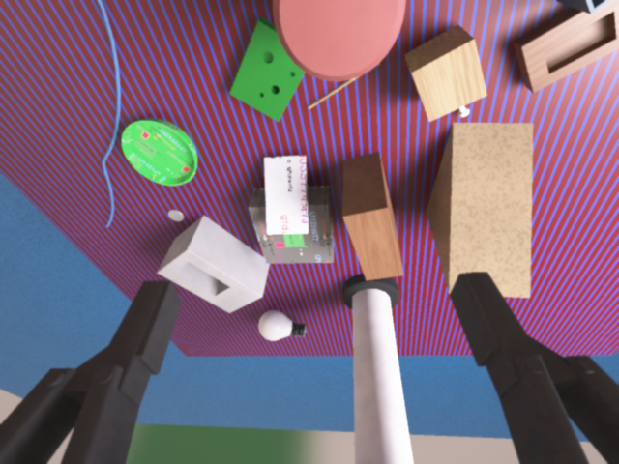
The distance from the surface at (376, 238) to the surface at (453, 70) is 14.9 cm.
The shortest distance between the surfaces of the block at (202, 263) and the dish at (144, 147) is 6.0 cm.
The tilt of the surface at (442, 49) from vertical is 1 deg.
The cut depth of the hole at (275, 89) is 1.0 cm.
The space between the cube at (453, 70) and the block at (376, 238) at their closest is 6.3 cm.
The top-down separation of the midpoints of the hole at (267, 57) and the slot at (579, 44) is 24.6 cm.
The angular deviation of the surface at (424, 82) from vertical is 90 deg.
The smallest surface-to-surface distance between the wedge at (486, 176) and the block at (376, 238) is 3.9 cm.
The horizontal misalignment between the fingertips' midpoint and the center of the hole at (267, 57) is 5.9 cm.
